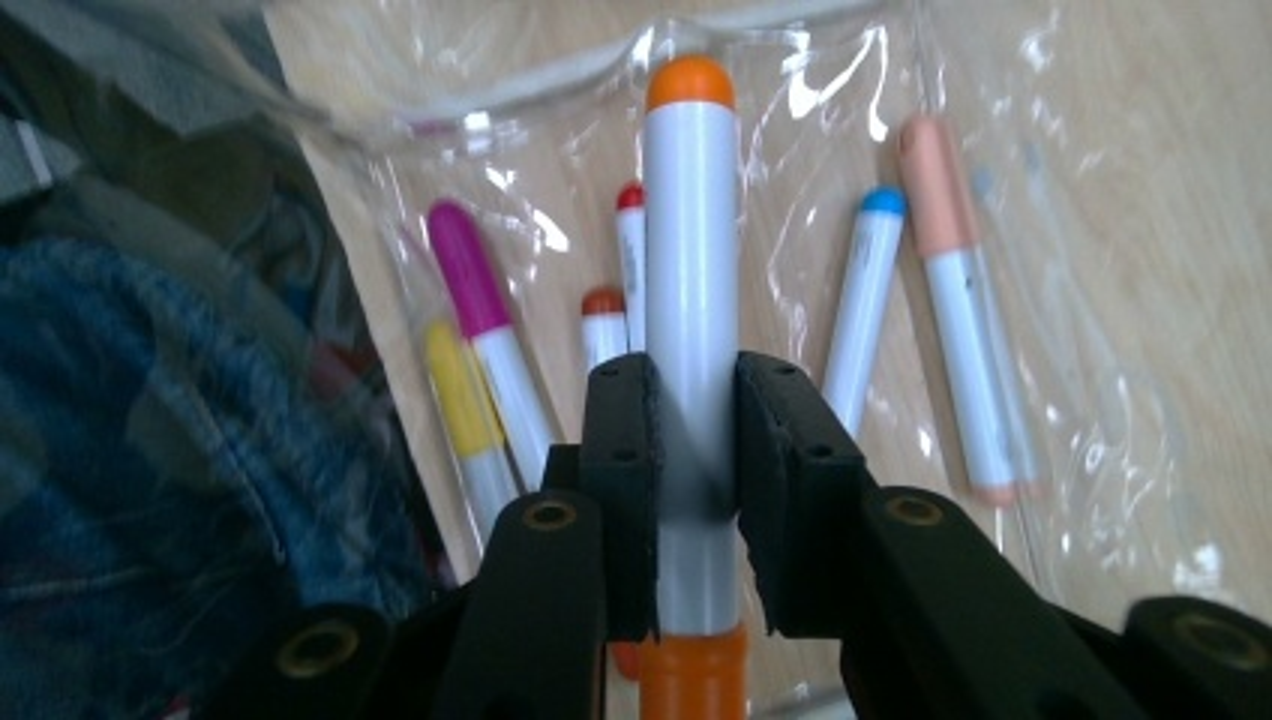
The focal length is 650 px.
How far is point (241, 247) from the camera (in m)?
0.296
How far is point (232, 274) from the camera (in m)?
0.293
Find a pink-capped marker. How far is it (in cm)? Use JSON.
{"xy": [487, 331], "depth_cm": 21.5}
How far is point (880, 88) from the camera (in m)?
0.225
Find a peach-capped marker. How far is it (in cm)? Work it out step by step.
Location: (979, 367)
Endpoints: (921, 114), (1010, 503)
Apparent span = sqrt((1010 - 921)^2 + (503 - 114)^2) = 399 px
Physical span ≈ 13.3 cm
Depth = focal length * physical span / apparent span = 650 * 13.3 / 399 = 21.7 cm
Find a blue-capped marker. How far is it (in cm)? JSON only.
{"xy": [880, 217], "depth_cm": 21.4}
